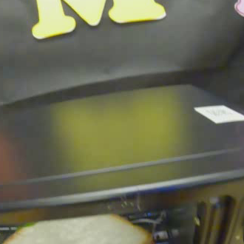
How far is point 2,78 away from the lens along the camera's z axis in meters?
0.550

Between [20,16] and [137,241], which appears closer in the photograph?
[137,241]

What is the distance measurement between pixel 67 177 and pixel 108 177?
2.0cm

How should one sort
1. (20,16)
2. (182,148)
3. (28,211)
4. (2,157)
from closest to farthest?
(28,211)
(182,148)
(2,157)
(20,16)

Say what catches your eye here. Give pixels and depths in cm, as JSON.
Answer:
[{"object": "black toaster oven", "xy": [98, 152], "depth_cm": 13.1}]

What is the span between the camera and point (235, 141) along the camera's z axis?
120 mm

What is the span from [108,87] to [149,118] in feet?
1.351

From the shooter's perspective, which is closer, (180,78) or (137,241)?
(137,241)

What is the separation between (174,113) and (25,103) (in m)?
0.476

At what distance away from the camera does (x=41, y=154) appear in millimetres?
141

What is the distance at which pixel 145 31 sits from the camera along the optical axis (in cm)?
56.2

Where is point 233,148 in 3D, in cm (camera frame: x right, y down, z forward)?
(5.7, 1.3, 11.2)

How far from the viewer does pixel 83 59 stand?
56.5cm

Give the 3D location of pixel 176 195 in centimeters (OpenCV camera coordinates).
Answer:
(2.3, 3.4, 9.2)

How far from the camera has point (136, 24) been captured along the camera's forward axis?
559 mm

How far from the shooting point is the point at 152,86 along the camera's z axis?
58.0 cm

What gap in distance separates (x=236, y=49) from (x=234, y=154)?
1.951ft

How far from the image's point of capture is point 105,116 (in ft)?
0.661
